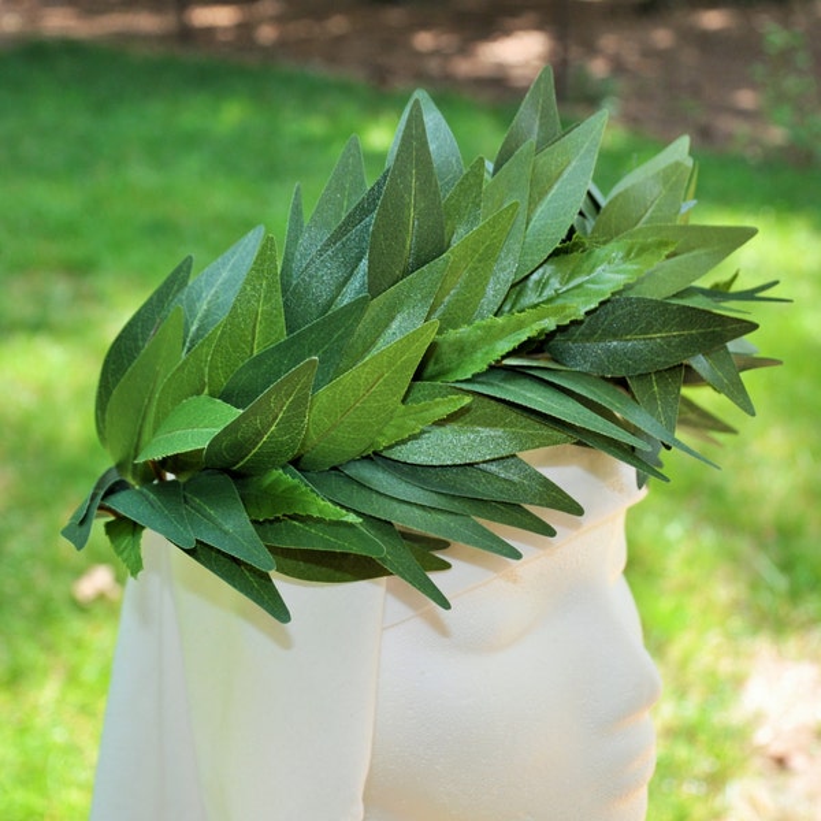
To grasp the artificial leaf seen at x=642, y=335, the gripper must open about 2.6 centimetres.
For the pointed leaf seen at x=266, y=426, the width is 2.1 centimetres.
The overall length of the green leaf wreath seen at x=419, y=360 works out to 24.8 centimetres.
